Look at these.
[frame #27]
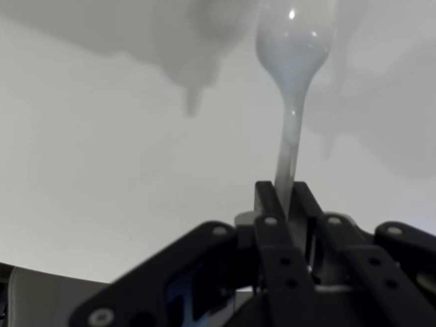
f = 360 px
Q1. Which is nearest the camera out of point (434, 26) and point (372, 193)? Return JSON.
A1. {"value": "point (434, 26)"}

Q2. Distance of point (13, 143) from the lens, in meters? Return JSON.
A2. {"value_m": 0.300}

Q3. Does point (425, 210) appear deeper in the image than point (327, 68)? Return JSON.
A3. {"value": true}

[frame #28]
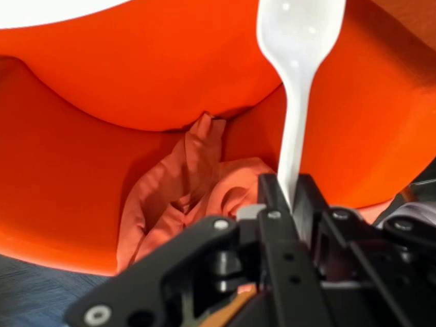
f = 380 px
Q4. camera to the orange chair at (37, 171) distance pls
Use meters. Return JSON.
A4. {"value_m": 0.761}

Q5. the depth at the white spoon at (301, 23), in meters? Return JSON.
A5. {"value_m": 0.178}

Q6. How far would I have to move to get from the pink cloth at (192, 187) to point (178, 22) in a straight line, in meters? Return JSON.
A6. {"value_m": 0.382}

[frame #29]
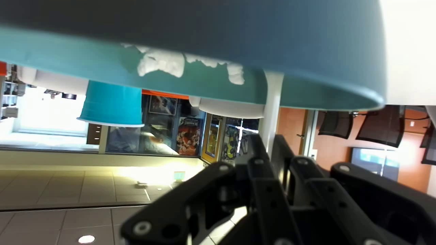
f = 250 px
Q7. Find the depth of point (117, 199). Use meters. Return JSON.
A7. {"value_m": 4.572}

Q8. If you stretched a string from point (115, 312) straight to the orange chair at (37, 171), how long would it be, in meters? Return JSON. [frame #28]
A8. {"value_m": 0.757}

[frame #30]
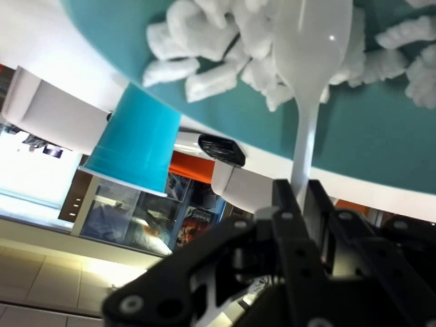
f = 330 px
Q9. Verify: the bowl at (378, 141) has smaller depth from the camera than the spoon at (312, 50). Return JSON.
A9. {"value": false}

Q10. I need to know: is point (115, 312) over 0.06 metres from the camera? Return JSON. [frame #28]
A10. {"value": true}

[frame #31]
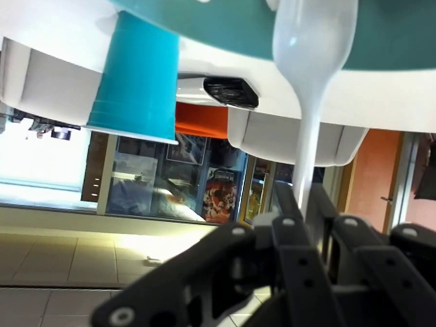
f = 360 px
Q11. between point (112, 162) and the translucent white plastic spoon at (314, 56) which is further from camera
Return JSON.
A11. {"value": "point (112, 162)"}

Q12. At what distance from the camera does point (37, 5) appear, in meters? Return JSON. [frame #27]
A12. {"value_m": 0.211}

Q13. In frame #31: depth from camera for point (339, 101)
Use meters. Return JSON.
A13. {"value_m": 0.580}

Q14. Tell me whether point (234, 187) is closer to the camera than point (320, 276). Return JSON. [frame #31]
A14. {"value": false}

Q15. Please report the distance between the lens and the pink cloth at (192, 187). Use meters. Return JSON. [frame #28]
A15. {"value_m": 0.925}

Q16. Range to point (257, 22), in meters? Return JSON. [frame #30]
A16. {"value_m": 0.145}

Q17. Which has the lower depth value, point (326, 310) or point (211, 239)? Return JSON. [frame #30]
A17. {"value": "point (326, 310)"}

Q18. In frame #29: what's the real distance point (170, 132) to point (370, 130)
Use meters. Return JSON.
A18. {"value_m": 4.645}

